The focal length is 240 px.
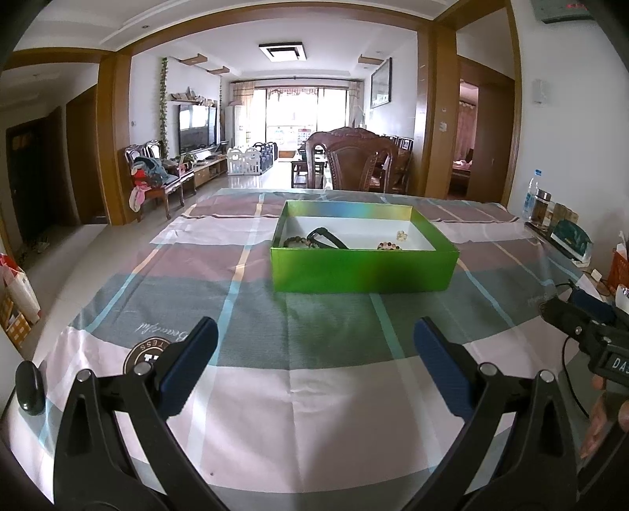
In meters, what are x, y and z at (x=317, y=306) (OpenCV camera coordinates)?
(0.004, 0.076, 0.317)

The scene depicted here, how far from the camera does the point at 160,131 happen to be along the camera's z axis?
116.09 inches

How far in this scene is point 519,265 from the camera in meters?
0.417

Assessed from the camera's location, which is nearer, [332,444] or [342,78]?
[332,444]

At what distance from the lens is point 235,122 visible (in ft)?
16.971

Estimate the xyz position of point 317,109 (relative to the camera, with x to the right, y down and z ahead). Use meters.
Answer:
(0.057, -3.409, 5.198)

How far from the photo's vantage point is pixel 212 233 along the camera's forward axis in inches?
19.74

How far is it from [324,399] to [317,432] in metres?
0.037

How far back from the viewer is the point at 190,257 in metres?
0.411

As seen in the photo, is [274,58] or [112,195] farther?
[274,58]

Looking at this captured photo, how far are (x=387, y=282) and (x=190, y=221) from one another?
0.488m

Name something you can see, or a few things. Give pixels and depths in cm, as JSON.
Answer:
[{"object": "wooden chair", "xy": [355, 161], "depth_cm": 108.8}, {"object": "worktop", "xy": [314, 393], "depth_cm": 20.4}, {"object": "green box", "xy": [364, 271], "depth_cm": 32.4}]

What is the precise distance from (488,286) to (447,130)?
2.205m

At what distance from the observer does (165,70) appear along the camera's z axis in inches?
97.05

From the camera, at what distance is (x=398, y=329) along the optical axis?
282 mm

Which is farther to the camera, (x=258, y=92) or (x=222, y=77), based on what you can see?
(x=258, y=92)

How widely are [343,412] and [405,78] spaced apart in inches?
142.12

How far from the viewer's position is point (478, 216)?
0.696m
